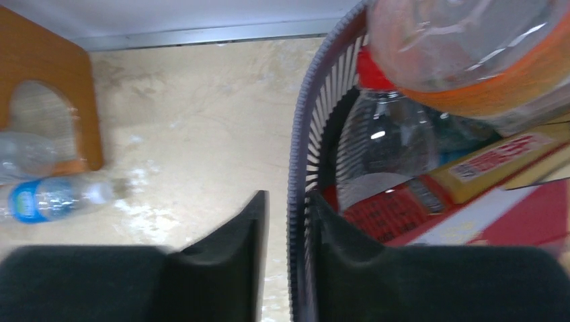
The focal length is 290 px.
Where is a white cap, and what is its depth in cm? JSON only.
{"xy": [99, 194], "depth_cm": 40.6}
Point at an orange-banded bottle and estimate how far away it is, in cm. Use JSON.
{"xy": [481, 70], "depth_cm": 10.3}
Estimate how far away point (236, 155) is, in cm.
43.0
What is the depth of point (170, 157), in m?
0.44
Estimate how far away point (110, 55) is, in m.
0.45
